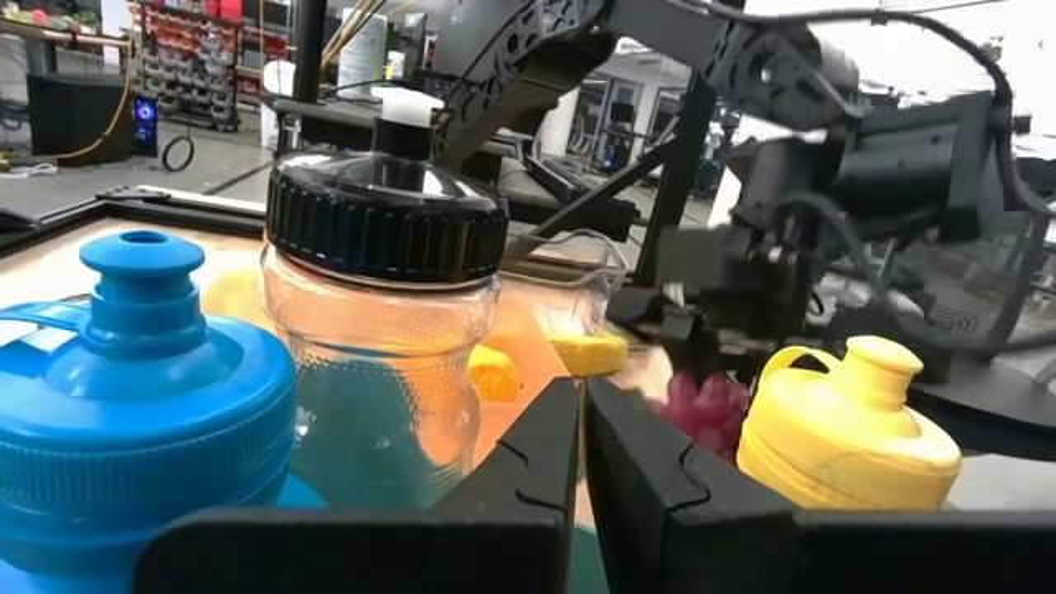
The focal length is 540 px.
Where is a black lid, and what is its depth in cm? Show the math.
Pixel: (375, 215)
Opposite edges: (268, 199), (503, 234)
Size in the image = sqrt((503 - 268)**2 + (234 - 199)**2) = 238 px
Real size ~ 6.1 cm
Depth = focal length * real size / size in the image = 540 * 6.1 / 238 = 13.8 cm
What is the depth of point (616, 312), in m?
0.359
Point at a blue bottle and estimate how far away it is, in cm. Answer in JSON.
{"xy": [149, 405], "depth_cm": 8.4}
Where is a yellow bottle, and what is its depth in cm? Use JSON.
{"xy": [845, 451], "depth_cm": 13.9}
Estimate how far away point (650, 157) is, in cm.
75.9
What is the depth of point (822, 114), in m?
0.300
